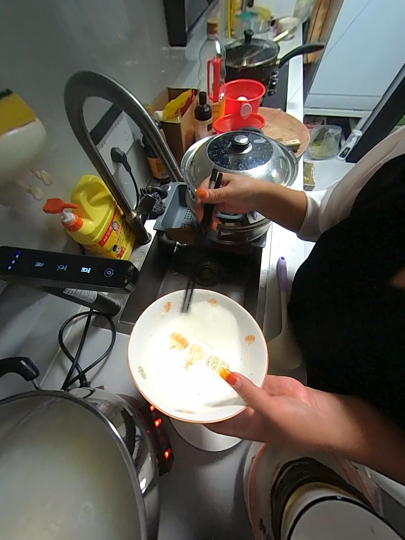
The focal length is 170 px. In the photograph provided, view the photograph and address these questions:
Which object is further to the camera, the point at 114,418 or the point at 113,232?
the point at 113,232

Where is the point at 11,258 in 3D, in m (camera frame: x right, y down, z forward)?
(-0.255, -0.016, 0.227)

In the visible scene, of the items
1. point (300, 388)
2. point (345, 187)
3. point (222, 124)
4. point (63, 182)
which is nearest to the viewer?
point (300, 388)

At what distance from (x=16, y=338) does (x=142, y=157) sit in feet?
2.056

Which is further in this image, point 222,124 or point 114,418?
point 222,124

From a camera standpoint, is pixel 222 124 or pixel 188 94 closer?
pixel 188 94

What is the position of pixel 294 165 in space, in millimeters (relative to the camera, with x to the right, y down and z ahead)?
(234, -268, 434)

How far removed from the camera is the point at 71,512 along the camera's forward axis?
0.234 meters

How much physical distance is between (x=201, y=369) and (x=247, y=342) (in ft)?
0.263

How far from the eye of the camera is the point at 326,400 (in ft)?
0.637

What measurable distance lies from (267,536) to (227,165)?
669 millimetres

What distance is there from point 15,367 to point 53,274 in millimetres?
137

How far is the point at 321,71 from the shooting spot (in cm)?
171.8

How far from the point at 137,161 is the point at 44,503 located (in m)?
0.804

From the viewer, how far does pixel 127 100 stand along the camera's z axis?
0.710 ft

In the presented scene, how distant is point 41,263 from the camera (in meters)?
0.224

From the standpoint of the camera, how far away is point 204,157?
470mm

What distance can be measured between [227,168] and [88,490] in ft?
1.997

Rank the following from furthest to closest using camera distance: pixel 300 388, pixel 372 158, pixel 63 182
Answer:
pixel 63 182 > pixel 372 158 > pixel 300 388

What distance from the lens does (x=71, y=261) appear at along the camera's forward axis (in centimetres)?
22.5

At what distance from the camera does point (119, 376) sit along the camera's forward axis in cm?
40.2

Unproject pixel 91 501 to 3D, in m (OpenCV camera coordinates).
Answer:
(-0.155, 0.323, 0.238)

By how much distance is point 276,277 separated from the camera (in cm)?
48.8
